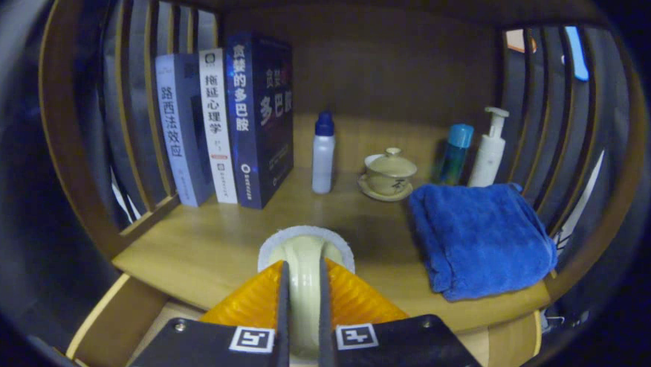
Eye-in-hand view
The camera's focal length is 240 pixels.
How far back from the lens is the blue towel near x=481, y=237?
21.3 centimetres.
For this image, determine the depth of the bench near x=209, y=243.
26.8 centimetres.
Range to pixel x=184, y=22?
25.7 centimetres.
What's the depth to pixel x=438, y=326?
6.4 centimetres.
Depth check: which is nearer the camera, pixel x=232, y=218 or pixel x=235, y=53?
Pixel x=235, y=53.
Give the depth of pixel x=503, y=237 relative to the camera.
21.4 centimetres.
